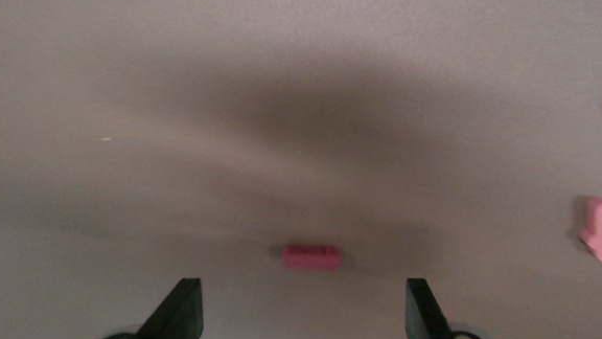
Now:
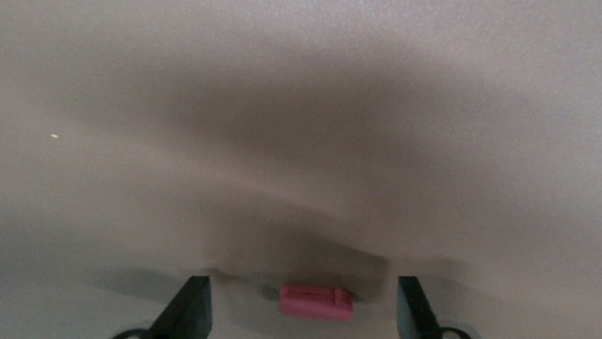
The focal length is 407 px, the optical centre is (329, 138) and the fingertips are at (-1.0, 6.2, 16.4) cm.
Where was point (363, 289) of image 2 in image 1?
[349, 246]
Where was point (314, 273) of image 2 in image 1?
[308, 234]
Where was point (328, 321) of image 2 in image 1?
[319, 272]
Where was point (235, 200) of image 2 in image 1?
[243, 177]
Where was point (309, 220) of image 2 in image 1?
[303, 192]
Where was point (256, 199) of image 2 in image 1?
[260, 176]
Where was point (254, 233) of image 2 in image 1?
[259, 204]
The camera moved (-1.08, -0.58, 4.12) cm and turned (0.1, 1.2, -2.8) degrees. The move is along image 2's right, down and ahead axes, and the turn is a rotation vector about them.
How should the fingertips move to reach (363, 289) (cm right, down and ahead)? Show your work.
Match in image 1: (349, 246)
Lens distortion: small
With the camera's turn undone = (349, 246) rotated by (-0.1, -1.2, 2.8) degrees = (335, 247)
Disparity in y = 247 - 289 = -42 px
Pixels from centre = 247 - 138 = 109 px
Depth = (focal length * move down - pixels from centre * move ahead) / disparity = (407 * (-0.58) - 109 * 4.12) / (-42) = (-236.06 - 449.08) / (-42) = -685.14 / (-42) = 16.3 cm
Right of the camera = (x - centre x) * depth / focal length = (363 - 329) * 16.3 / 407 = 1.4 cm
Down from the camera = (y - centre y) * depth / focal length = (289 - 138) * 16.3 / 407 = 6.0 cm
Offset = (right, down, depth) - fingertips = (1.4, 6.0, 16.3) - (-1.0, 6.2, 16.4) = (2.4, -0.2, -0.1) cm
Would closing now pinch that exact spot? maybe
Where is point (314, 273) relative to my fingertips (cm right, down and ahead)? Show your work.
Match in image 1: (308, 234)
Lens distortion: small
With the camera's turn undone = (308, 234) rotated by (-0.1, -1.2, 2.8) degrees = (295, 234)
Disparity in y = 234 - 273 = -39 px
Pixels from centre = 234 - 138 = 96 px
Depth = (focal length * move down - pixels from centre * move ahead) / disparity = (407 * (-0.58) - 96 * 4.12) / (-39) = (-236.06 - 395.52) / (-39) = -631.58 / (-39) = 16.2 cm
Right of the camera = (x - centre x) * depth / focal length = (314 - 329) * 16.2 / 407 = -0.6 cm
Down from the camera = (y - centre y) * depth / focal length = (273 - 138) * 16.2 / 407 = 5.4 cm
Offset = (right, down, depth) - fingertips = (-0.6, 5.4, 16.2) - (-1.0, 6.2, 16.4) = (0.4, -0.8, -0.2) cm
Would closing now pinch that exact spot? yes
